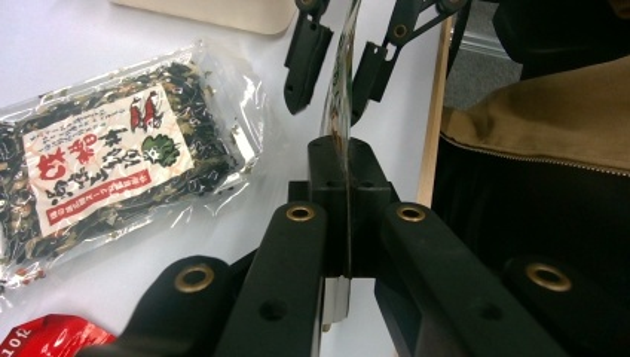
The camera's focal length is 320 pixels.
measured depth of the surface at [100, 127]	0.272 m.
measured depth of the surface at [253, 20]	0.322 m.
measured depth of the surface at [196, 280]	0.061 m.
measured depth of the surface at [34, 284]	0.230 m.
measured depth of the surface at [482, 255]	0.274 m.
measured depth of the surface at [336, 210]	0.092 m.
